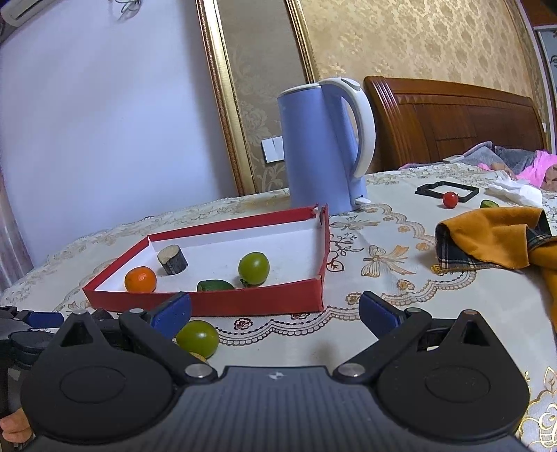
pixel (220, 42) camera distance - 78 cm
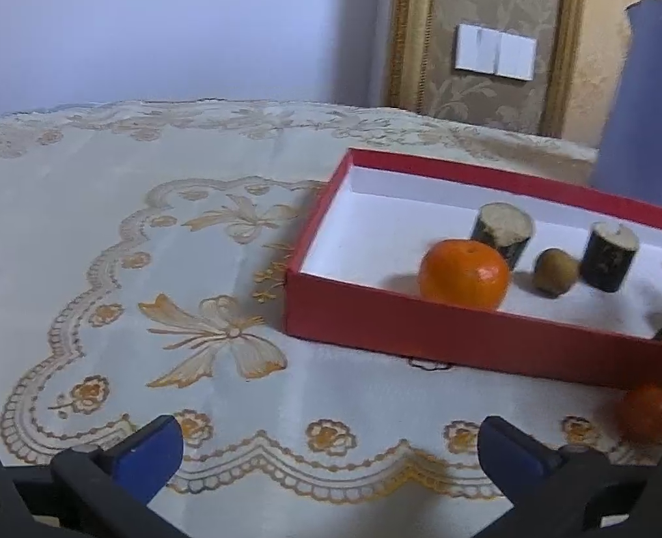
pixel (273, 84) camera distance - 90 cm
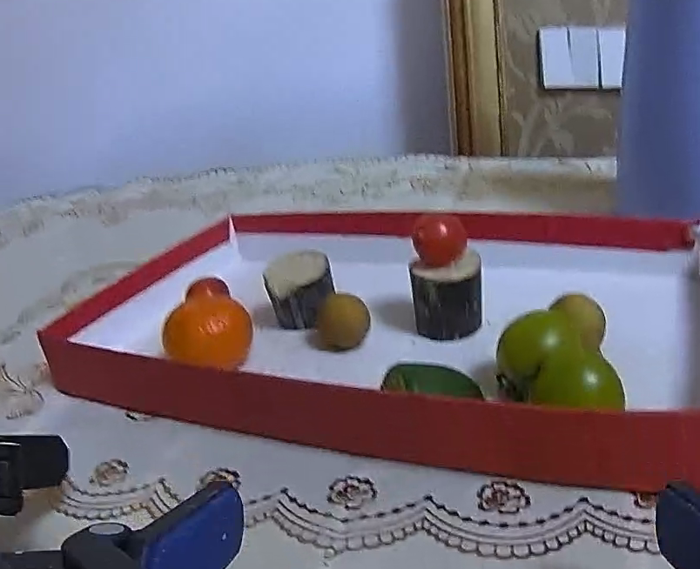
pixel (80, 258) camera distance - 55 cm
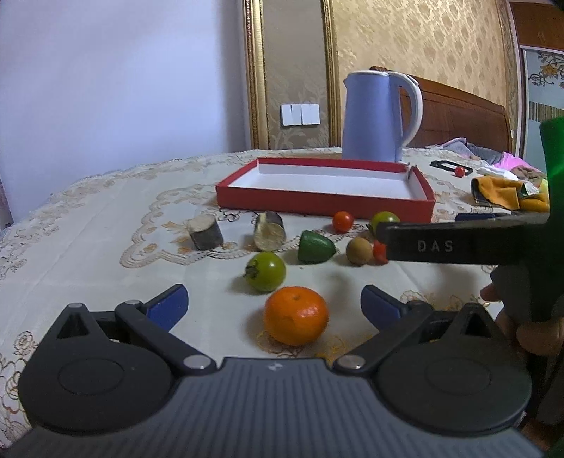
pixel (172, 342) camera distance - 7 cm
